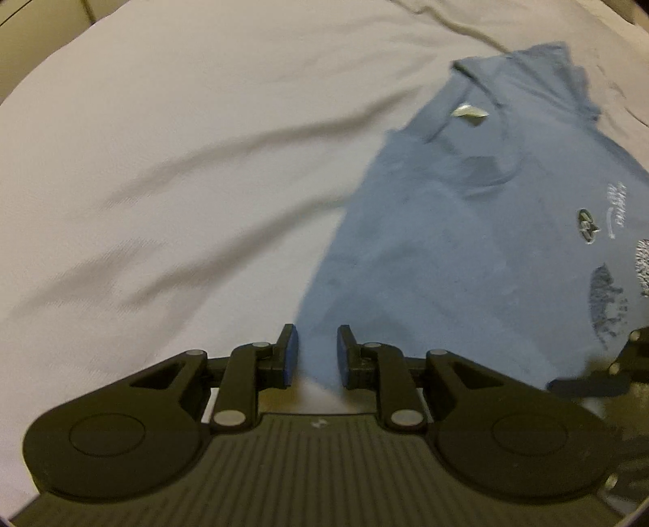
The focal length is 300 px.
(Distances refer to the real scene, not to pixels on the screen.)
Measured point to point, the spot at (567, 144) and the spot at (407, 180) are 0.229m apart.
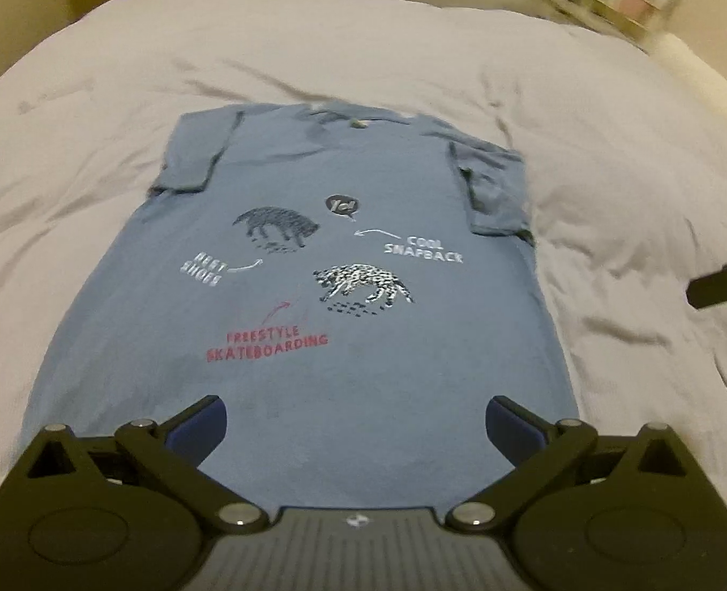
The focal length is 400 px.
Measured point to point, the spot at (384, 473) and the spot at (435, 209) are 0.289m apart.
